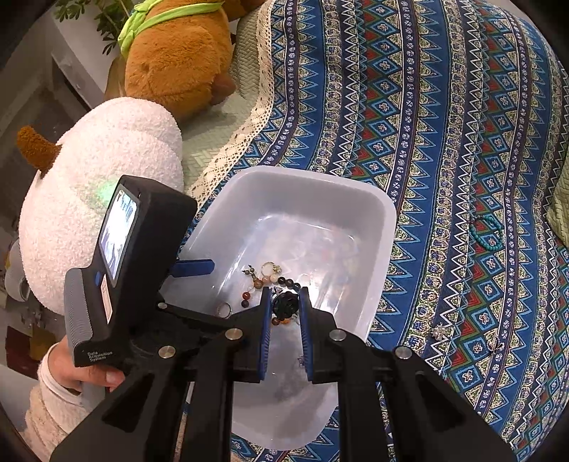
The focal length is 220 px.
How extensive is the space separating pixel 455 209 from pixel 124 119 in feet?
1.515

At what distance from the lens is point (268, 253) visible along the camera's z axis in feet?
0.976

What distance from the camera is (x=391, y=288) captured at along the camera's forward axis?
0.760 ft

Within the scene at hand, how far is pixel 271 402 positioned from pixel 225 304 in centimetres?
13.9

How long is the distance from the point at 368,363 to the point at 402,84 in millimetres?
378

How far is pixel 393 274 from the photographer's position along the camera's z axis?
240 mm

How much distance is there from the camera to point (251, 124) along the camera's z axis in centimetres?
37.4

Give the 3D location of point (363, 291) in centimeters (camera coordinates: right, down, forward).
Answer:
(7.4, 5.0, 18.7)

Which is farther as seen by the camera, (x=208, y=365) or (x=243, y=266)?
(x=243, y=266)

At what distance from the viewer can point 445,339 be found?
0.175 meters

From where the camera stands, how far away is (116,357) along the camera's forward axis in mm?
81

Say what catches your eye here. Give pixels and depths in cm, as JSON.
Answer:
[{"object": "cloth", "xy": [409, 107], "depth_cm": 26.3}]

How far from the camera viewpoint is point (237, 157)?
1.141ft

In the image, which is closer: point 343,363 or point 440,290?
point 343,363

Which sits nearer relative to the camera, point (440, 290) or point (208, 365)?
point (208, 365)

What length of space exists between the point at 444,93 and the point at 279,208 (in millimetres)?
330

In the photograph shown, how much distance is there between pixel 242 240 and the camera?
31.0cm

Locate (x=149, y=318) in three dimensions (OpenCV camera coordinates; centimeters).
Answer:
(-7.9, 4.8, 10.6)
